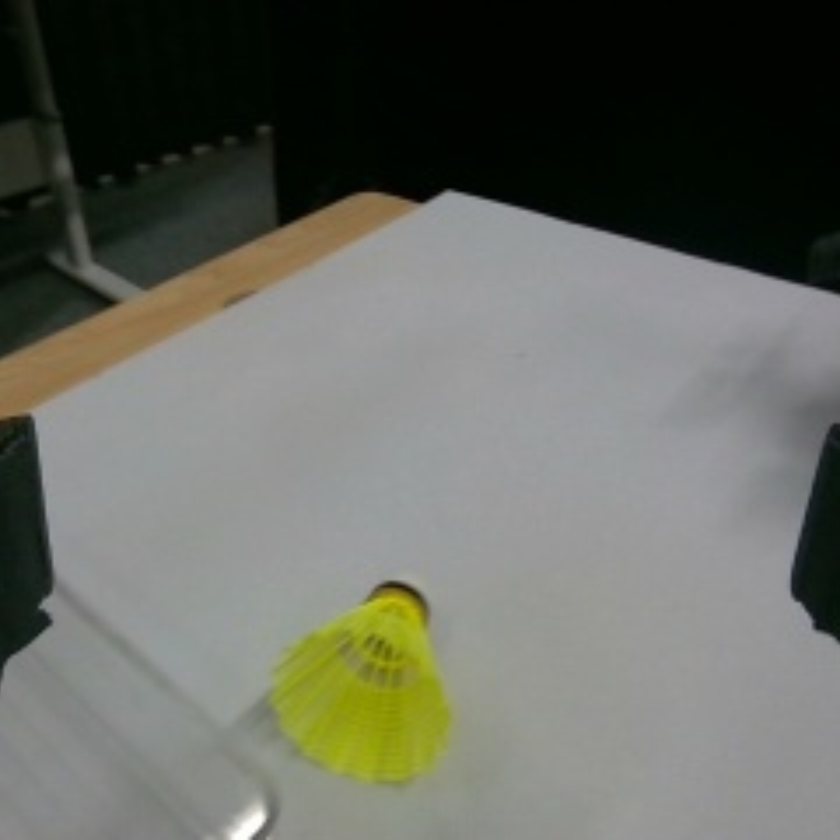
Would the yellow plastic shuttlecock located at (358, 698) make it through a 10 centimetres-wide passage?
Yes.

What's the z-distance of the yellow plastic shuttlecock located at (358, 698) from the camera, in centimeters? Use a full sentence.
The distance from the camera to the yellow plastic shuttlecock located at (358, 698) comes out to 29.0 centimetres.

